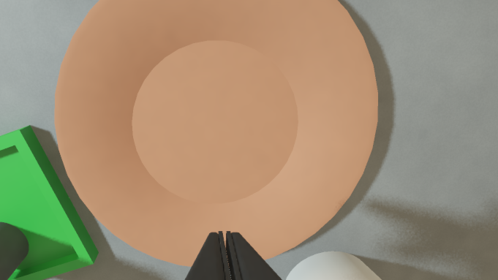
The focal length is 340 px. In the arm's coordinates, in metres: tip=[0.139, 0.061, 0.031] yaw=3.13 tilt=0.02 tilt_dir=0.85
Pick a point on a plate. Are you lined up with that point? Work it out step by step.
Plate: pixel (215, 119)
Where the gripper would land: (211, 155)
Offset right in the image ≈ 0.001 m
Offset up in the image ≈ 0.018 m
Image right, in the arm's axes = (cos(yaw), sin(yaw)) = (cos(3.13), sin(3.13)) = (-1.000, 0.012)
Image up, in the arm's axes = (-sin(yaw), cos(yaw)) = (-0.012, -1.000)
Move = offset right × image right + offset up × image up = 0.001 × (-1.000, 0.012) + 0.018 × (-0.012, -1.000) = (-0.001, -0.018) m
Goal = tip + move = (0.139, 0.061) + (-0.001, -0.018) = (0.138, 0.043) m
Distance to move = √((-0.001)² + (-0.018)²) = 0.018 m
Lined up (within 0.02 m)? 0.018 < 0.02, so yes
